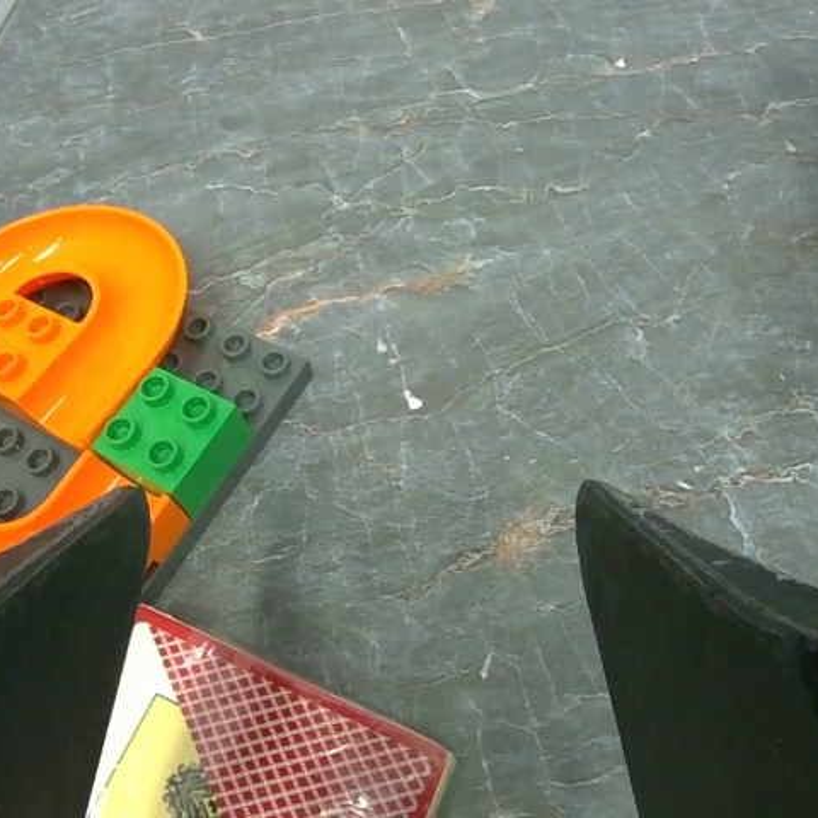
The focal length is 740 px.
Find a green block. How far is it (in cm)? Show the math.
Pixel: (171, 442)
Edges: (124, 404), (227, 469)
Span in the image = sqrt((227 - 124)^2 + (469 - 404)^2) = 122 px
Real span: about 3.5 cm
Depth = focal length * real span / span in the image = 740 * 3.5 / 122 = 21.2 cm
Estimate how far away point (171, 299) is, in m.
0.24
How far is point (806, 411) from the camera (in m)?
0.22
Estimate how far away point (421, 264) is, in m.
0.27
